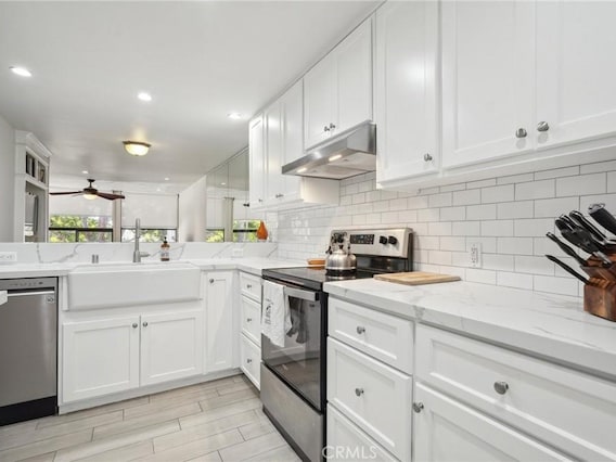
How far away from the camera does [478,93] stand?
122 cm

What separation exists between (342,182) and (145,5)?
1.60m

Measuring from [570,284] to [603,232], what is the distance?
22cm

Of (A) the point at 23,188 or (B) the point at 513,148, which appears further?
(A) the point at 23,188

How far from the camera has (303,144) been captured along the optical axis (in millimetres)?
2382

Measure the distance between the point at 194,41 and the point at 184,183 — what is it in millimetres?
3317

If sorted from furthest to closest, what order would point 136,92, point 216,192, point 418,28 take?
point 216,192 > point 136,92 > point 418,28

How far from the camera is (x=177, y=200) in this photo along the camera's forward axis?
4.12 metres

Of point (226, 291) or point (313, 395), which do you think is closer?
point (313, 395)

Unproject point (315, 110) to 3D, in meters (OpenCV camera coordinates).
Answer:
(0.05, -0.84, 2.25)

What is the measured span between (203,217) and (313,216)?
1.95 meters

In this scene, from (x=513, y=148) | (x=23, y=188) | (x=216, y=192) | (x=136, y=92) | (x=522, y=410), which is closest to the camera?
(x=522, y=410)

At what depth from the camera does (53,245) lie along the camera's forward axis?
2692 mm

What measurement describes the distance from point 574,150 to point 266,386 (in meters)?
2.01

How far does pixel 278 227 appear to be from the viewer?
3.56 meters

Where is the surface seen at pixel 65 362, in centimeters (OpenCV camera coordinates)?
(-160, 87, 219)

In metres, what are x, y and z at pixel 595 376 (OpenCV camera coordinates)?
(0.61, 0.31, 0.65)

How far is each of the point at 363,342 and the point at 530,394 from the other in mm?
627

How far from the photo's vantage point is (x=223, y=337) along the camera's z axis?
8.84 feet

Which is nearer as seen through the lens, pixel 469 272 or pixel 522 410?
pixel 522 410

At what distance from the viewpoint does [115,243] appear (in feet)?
9.51

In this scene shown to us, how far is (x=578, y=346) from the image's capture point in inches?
26.1

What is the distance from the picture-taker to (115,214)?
11.7 ft
